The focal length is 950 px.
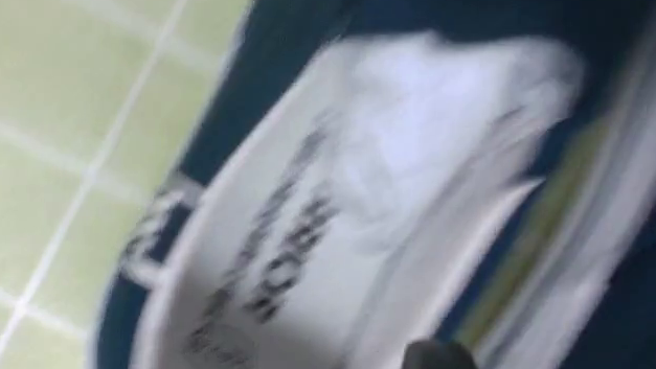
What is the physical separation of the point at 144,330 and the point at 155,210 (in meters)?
0.024

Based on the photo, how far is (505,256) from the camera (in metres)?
0.201

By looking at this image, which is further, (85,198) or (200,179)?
(85,198)

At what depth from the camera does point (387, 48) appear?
0.218 metres

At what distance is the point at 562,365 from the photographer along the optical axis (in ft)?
0.701

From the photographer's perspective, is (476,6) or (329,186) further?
(329,186)

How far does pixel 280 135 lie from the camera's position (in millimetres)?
225

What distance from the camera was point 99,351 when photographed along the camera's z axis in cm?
18.8

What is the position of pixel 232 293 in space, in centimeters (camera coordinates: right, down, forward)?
(-2.3, 2.7, 23.0)

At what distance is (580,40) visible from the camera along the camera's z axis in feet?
0.609

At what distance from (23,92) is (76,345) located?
0.069 metres

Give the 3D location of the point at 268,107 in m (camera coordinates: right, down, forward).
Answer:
(-0.012, -0.015, 0.186)

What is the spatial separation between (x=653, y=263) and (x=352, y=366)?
7.0cm

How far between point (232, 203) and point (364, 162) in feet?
0.108

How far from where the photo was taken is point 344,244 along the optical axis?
232 mm

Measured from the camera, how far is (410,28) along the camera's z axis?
18.3cm

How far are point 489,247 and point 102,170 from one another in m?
0.103

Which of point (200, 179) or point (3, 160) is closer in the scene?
point (200, 179)

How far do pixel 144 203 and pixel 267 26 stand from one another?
0.073 metres

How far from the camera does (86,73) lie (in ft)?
0.777

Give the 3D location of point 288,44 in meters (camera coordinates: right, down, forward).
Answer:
(-0.008, -0.028, 0.188)
